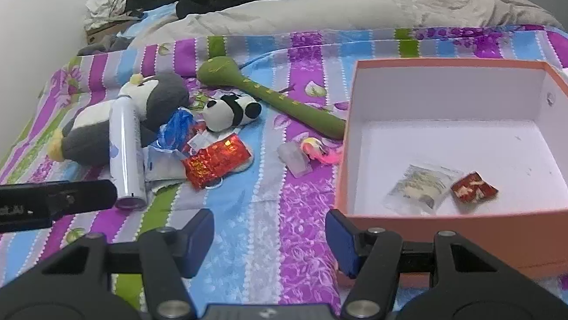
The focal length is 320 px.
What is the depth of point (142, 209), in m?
0.49
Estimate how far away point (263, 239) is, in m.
0.40
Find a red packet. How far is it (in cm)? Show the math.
Location: (215, 161)
Edge pixels: (186, 177), (243, 144)
Span in the image = √((243 - 186)² + (177 - 144)²) = 66 px
True span ≈ 10.5 cm
Depth = focal length × true span / span in the image = 320 × 10.5 / 66 = 50.9 cm
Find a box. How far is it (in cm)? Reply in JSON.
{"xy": [508, 122], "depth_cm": 44.1}
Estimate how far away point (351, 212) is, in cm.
37.9
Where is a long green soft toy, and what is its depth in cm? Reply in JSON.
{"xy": [219, 71], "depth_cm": 73.3}
